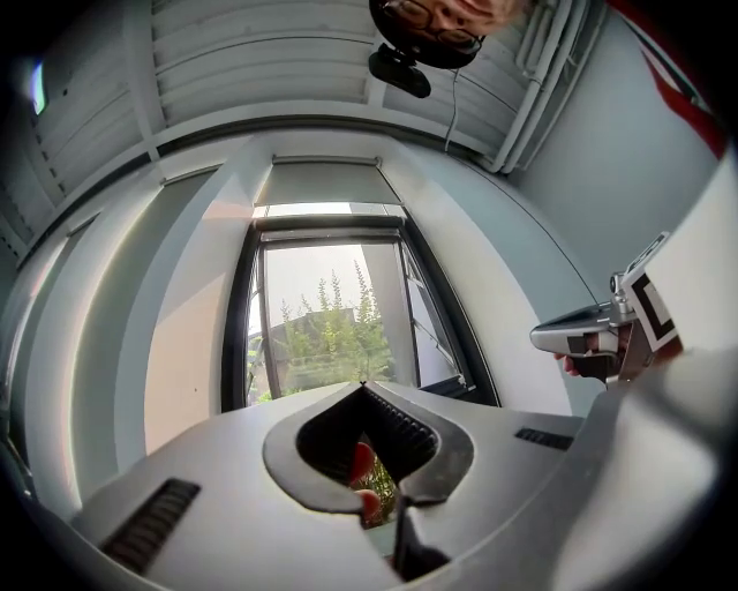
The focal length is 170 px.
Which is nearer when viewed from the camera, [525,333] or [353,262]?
[525,333]

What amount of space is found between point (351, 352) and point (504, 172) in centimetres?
209.7

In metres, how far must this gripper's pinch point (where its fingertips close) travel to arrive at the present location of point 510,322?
0.489

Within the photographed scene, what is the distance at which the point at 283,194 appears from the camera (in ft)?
2.445

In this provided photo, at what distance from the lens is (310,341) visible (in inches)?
29.55

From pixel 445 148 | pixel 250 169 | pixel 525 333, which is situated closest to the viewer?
pixel 525 333

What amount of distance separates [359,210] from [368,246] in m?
0.187

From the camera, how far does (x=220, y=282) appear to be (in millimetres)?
406

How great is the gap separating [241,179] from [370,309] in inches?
31.02

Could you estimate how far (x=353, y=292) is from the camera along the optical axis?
836 mm

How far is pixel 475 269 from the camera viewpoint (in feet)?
1.694

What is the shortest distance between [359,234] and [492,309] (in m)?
0.648

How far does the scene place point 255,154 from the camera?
615 millimetres

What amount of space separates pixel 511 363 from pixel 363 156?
1443mm

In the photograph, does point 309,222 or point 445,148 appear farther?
point 445,148

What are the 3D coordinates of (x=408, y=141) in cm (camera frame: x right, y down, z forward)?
(33.6, -127.8, 115.8)

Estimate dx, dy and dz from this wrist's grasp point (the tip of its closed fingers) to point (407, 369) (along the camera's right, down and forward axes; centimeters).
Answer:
(19.5, 33.3, 74.1)

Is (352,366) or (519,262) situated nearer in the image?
(519,262)

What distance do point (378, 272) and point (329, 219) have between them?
13.87 inches

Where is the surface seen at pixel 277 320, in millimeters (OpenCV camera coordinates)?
(-402, 112, 720)

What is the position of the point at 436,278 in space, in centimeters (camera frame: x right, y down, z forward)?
(27.3, -6.6, 67.1)

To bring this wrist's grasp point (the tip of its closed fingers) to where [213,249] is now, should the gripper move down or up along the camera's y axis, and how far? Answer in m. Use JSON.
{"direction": "up", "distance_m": 0.173}

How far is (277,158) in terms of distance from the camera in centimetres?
91.8

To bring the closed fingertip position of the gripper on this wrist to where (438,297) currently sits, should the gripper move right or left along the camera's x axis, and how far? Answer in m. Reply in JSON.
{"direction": "right", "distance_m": 0.262}

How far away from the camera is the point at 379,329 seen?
0.853m

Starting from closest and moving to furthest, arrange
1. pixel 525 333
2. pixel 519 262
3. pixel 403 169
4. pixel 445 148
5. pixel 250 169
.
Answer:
pixel 525 333 → pixel 519 262 → pixel 250 169 → pixel 403 169 → pixel 445 148

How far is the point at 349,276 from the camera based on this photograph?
33.16 inches
